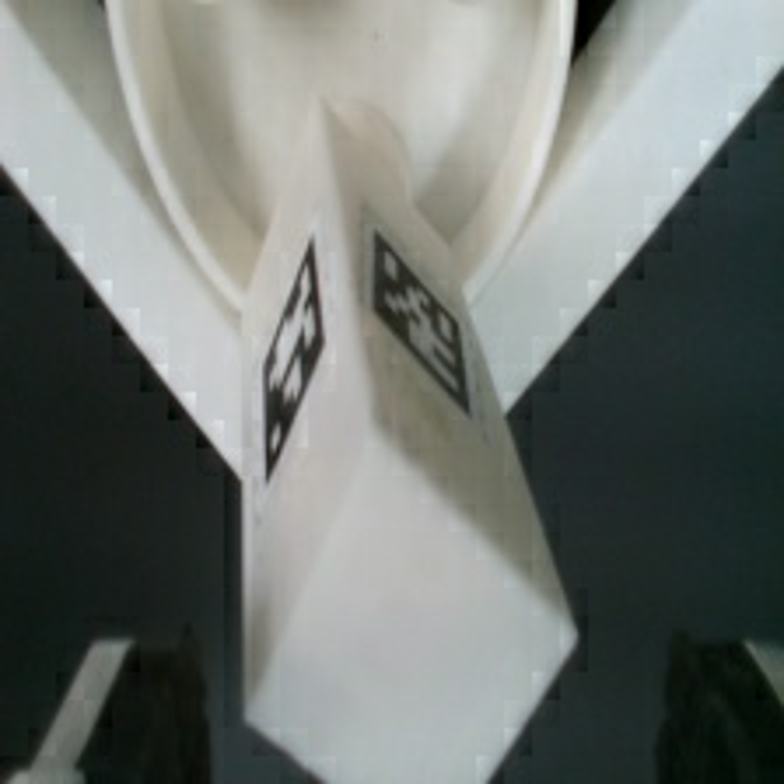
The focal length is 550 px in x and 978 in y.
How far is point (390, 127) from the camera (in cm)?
14.6
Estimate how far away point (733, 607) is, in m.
0.209
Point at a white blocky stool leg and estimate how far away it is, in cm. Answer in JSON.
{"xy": [407, 614], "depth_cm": 7.8}
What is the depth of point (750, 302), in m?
0.172
